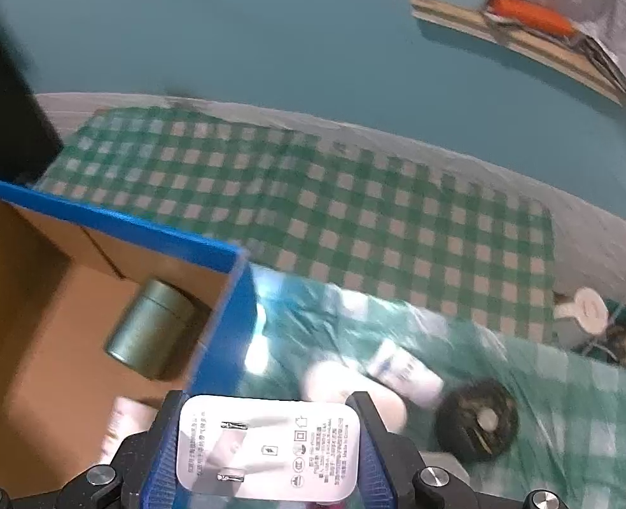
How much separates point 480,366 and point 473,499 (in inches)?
9.23

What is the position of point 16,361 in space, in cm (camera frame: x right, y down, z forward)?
(-25.3, 8.5, 25.7)

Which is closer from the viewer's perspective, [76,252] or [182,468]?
[182,468]

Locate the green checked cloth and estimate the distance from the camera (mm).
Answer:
(347, 209), 750 mm

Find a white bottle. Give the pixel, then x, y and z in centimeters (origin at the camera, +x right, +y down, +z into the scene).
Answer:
[402,371], at (6.1, 7.6, 24.8)

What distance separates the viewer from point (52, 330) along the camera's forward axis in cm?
27.3

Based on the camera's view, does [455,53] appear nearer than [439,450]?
No

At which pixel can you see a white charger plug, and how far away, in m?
(268, 448), 0.090 m

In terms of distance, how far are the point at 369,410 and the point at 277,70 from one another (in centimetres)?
74.6

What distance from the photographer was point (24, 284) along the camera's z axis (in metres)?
0.283

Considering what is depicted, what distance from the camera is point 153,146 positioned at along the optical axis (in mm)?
837

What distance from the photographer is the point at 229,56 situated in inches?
28.05

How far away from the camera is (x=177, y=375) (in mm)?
262

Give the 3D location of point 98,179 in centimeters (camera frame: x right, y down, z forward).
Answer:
(-48.6, -18.6, 79.7)

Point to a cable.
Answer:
(588, 308)

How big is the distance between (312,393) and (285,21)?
0.633 metres

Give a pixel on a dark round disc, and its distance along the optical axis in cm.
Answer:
(478, 413), 23.4 cm

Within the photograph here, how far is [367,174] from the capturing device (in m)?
0.785

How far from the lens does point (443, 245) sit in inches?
28.79

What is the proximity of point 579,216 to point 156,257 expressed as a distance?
901 millimetres

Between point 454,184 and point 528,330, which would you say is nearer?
point 528,330

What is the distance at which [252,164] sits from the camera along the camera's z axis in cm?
79.2
